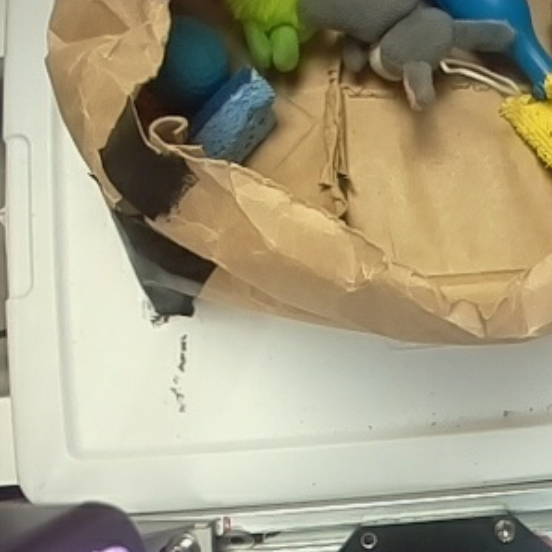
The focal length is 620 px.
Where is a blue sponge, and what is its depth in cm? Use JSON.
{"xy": [233, 110], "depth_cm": 26.5}
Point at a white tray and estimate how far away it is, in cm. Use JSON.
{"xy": [446, 411], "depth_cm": 27.9}
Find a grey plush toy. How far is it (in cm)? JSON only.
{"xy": [393, 19], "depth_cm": 25.9}
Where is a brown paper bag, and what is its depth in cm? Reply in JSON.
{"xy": [407, 289], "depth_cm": 16.3}
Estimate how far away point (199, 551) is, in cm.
27.1
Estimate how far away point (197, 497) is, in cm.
28.0
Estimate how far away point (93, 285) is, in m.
0.292
